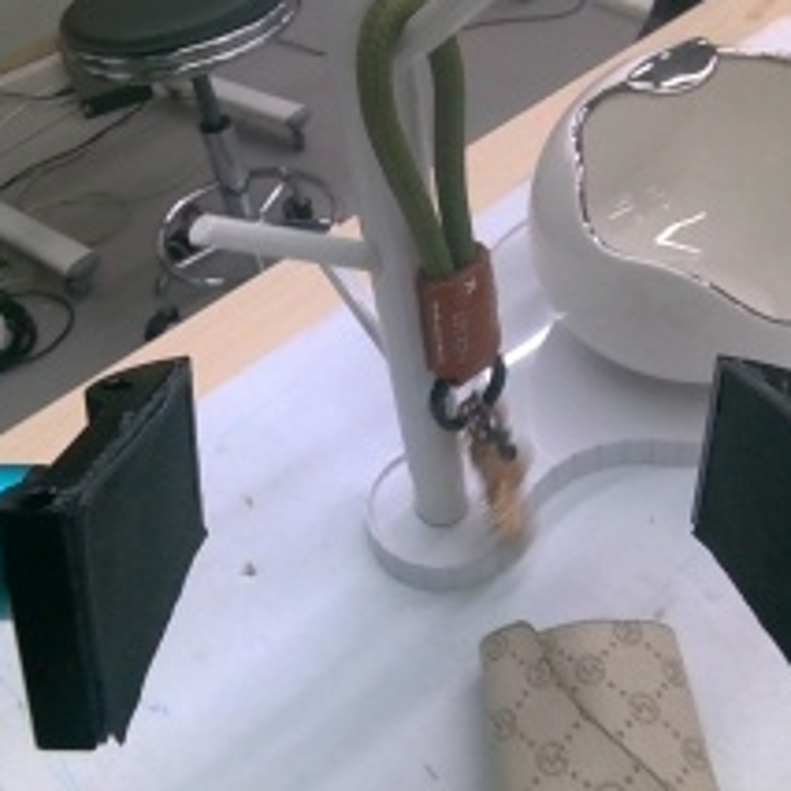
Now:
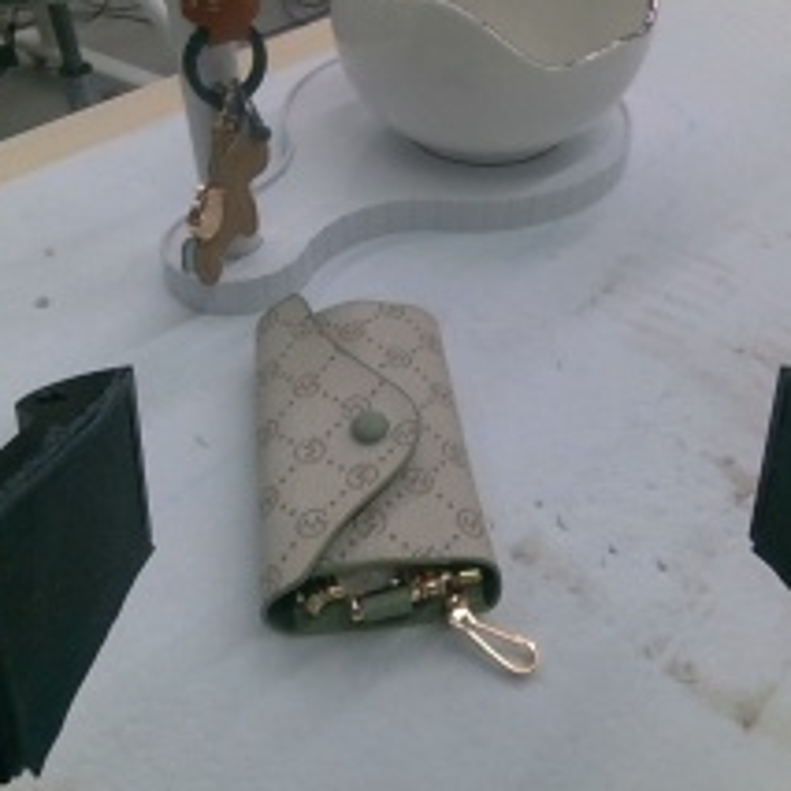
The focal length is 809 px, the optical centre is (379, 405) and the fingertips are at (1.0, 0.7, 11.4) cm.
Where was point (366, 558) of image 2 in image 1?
out of view
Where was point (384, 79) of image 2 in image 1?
[595, 319]
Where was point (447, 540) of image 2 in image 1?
out of view
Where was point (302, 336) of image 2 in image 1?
[539, 684]
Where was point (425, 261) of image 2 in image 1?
[642, 511]
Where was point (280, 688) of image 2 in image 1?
out of view
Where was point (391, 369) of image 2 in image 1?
[640, 728]
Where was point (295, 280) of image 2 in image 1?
[508, 556]
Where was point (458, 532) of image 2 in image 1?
out of view
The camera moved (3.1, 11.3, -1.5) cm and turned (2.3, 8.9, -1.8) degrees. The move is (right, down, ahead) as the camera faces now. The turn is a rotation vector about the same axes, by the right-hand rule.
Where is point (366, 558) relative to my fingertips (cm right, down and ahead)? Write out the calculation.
In image 1: out of view, so can't triangulate
Depth by eye ≈ 20.0 cm
Right of the camera = (x - centre x) × depth / focal length = (366 - 379) × 20.0 / 809 = -0.3 cm
Down from the camera = (y - centre y) × depth / focal length = (558 - 405) × 20.0 / 809 = 3.8 cm
From the fingertips = (right, down, depth) - fingertips = (-0.3, 3.8, 20.0) - (1.0, 0.7, 11.4) = (-1.3, 3.1, 8.6) cm
Between the fingers? no
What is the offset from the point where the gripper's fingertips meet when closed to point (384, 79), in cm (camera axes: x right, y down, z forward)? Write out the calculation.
In image 1: (595, 319)
Lens distortion: small
Without the rotation = (595, 319) rotated by (-2.3, -8.9, 1.8) degrees = (466, 358)
Disparity in y = 358 - 79 = 279 px
Pixels from centre = 358 - 405 = -47 px
Depth = (focal length × move down - pixels from centre × move ahead) / disparity = (809 × 11.3 - (-47) × (-1.5)) / 279 = (9141.7 - 70.5) / 279 = 9071.2 / 279 = 32.5 cm
Right of the camera = (x - centre x) × depth / focal length = (384 - 379) × 32.5 / 809 = 0.2 cm
Down from the camera = (y - centre y) × depth / focal length = (79 - 405) × 32.5 / 809 = -13.1 cm
From the fingertips = (right, down, depth) - fingertips = (0.2, -13.1, 32.5) - (1.0, 0.7, 11.4) = (-0.8, -13.8, 21.1) cm
Between the fingers? no
